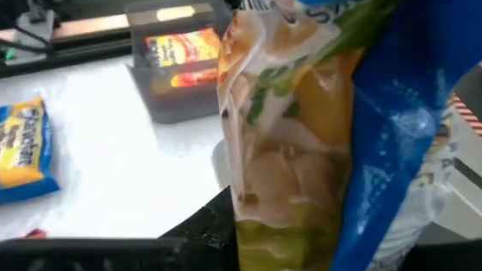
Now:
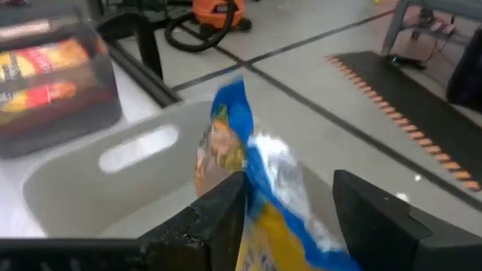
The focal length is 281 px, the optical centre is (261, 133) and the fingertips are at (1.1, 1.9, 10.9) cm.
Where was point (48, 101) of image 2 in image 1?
[195, 80]
